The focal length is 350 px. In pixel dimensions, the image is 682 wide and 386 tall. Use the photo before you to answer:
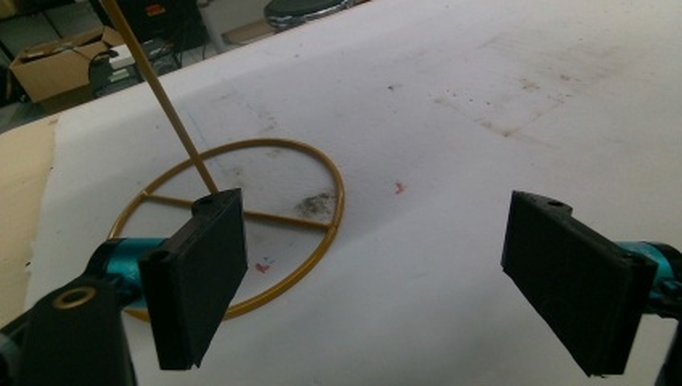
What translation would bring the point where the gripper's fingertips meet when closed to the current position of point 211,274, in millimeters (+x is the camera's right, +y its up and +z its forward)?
(-39, -11, -35)

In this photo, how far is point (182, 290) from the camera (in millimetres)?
67

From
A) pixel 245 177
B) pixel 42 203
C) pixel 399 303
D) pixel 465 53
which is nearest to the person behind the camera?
pixel 399 303

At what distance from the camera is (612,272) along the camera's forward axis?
0.07 meters

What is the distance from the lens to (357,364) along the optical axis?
0.500 feet

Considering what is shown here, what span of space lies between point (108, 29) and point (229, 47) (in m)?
1.15

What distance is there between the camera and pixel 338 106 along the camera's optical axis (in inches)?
12.50

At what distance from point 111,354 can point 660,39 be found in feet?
1.46

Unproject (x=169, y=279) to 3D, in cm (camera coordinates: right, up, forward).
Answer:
(-3.2, -1.6, 6.5)

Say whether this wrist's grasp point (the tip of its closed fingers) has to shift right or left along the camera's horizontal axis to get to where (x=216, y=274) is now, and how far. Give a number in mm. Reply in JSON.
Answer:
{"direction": "left", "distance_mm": 39}

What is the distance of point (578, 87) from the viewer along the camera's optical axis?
0.28 metres

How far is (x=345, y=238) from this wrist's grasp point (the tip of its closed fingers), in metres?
0.09

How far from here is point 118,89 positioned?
1.31m

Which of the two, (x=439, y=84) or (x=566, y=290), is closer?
(x=566, y=290)

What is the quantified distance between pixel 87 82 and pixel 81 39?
0.35m

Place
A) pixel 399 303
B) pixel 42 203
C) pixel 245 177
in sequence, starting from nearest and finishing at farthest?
pixel 399 303, pixel 245 177, pixel 42 203

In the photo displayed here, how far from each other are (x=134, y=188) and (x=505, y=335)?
276mm

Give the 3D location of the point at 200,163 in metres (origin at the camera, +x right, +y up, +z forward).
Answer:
(-0.084, 0.018, 0.208)

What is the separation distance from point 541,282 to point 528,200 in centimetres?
2.2

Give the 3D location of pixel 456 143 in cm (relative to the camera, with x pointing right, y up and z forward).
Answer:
(8.3, 3.6, 25.2)

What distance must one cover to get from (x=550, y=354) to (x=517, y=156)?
130 mm

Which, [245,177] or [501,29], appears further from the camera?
[501,29]

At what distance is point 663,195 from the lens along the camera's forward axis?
190 millimetres

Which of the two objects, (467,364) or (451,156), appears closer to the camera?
(467,364)

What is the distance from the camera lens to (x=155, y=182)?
0.890ft

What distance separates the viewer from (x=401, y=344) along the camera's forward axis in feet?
0.51

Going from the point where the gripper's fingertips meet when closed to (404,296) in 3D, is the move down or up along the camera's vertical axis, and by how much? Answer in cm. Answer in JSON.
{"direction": "down", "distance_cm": 4.4}
